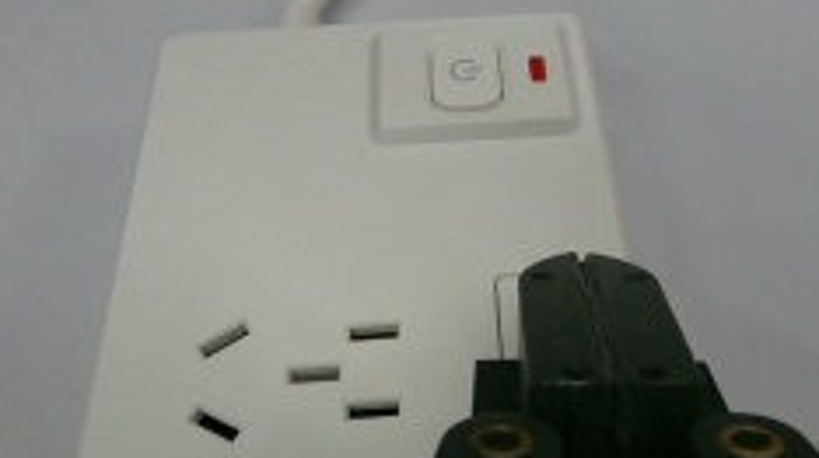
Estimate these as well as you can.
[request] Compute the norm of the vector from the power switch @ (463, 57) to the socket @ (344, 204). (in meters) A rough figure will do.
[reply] That's roughly 0.04 m.
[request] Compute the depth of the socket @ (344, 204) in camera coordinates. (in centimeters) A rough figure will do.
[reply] Approximately 13 cm.
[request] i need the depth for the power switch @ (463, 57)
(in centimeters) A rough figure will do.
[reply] About 14 cm from the camera.
